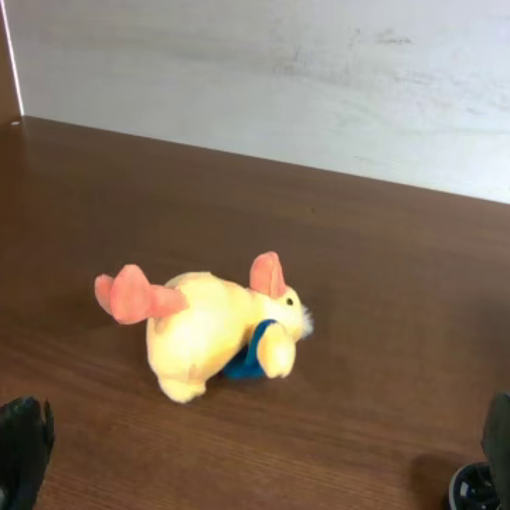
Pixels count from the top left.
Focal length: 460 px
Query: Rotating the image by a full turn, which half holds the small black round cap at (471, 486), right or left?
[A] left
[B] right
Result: [B]
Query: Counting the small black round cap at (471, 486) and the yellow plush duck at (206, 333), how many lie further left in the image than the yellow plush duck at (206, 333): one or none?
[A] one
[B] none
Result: [B]
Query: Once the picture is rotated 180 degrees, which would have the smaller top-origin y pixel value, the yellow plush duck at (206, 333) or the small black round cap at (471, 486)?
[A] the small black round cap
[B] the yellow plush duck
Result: [A]
